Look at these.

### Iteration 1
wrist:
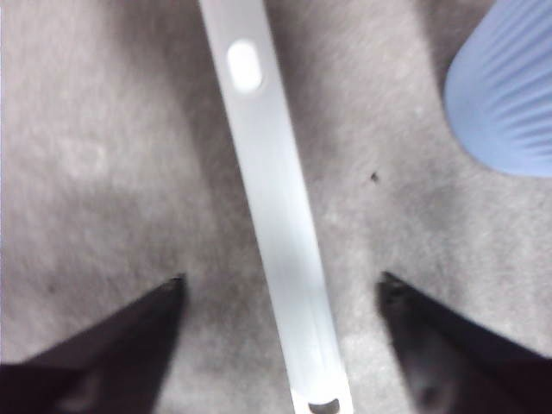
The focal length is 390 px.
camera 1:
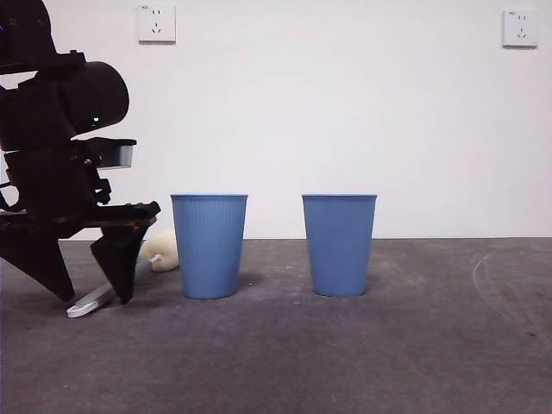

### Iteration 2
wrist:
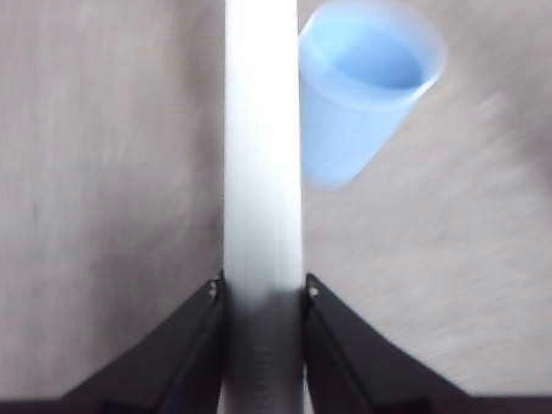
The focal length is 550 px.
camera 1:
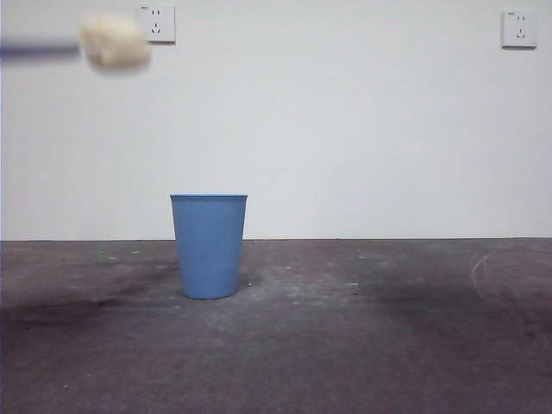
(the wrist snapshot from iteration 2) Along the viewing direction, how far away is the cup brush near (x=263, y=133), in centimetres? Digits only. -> 11.8
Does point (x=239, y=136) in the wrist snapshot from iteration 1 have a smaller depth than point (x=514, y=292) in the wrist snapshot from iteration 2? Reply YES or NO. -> YES.
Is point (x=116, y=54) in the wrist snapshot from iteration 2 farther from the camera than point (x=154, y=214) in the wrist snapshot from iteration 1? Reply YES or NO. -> YES.
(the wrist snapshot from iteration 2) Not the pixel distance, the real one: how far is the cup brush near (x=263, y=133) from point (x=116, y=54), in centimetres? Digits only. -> 35.7
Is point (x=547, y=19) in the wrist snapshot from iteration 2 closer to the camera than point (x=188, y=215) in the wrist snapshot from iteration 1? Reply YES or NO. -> NO.
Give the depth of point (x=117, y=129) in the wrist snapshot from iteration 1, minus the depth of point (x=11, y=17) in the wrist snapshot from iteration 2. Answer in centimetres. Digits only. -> -29.7
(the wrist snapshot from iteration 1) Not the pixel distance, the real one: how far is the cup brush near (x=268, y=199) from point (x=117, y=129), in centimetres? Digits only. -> 6.2
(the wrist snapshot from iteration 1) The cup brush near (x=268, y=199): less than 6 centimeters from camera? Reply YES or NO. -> NO.
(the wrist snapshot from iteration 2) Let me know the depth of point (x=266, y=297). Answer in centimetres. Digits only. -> 11.7
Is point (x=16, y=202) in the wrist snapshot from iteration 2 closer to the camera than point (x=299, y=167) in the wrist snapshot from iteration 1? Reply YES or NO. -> NO.
